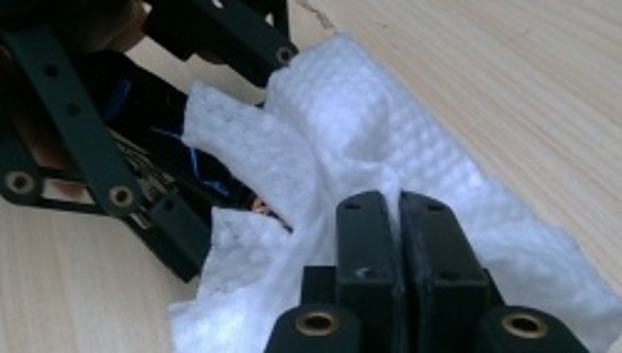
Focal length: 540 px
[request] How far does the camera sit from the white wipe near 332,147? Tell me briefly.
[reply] The white wipe near 332,147 sits 0.123 meters from the camera.
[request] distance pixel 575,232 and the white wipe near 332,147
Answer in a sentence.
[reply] The distance separating pixel 575,232 and the white wipe near 332,147 is roughly 0.101 meters.
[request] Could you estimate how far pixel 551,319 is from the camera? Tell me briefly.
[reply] The camera's distance to pixel 551,319 comes out to 0.068 meters.
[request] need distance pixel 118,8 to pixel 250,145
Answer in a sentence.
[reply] Taking depth into account, pixel 118,8 and pixel 250,145 are 0.071 meters apart.
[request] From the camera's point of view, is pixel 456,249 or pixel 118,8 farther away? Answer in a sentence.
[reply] Comparing how far pixel 118,8 and pixel 456,249 are from the camera, the farther is pixel 118,8.
